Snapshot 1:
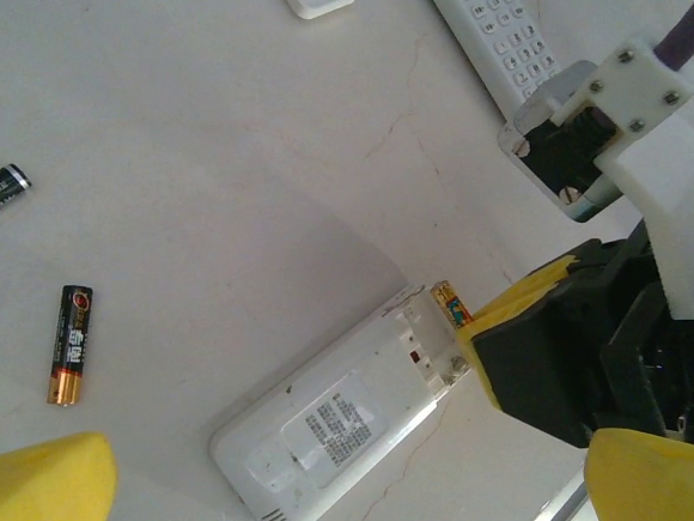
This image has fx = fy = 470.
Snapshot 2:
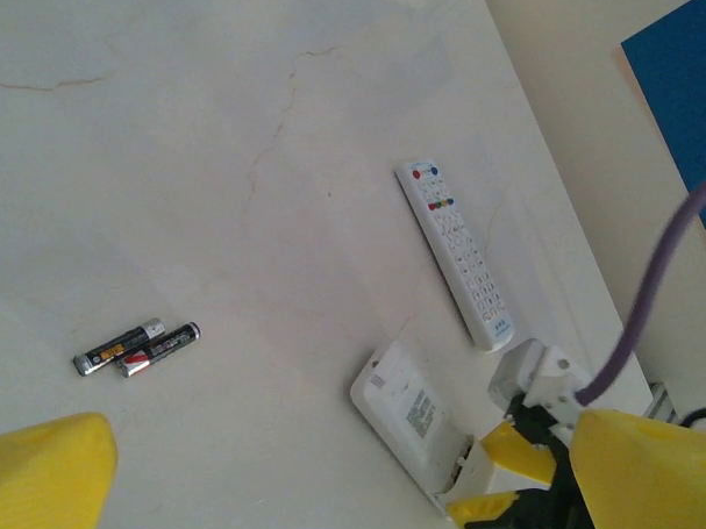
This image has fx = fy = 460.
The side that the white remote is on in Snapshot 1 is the right.
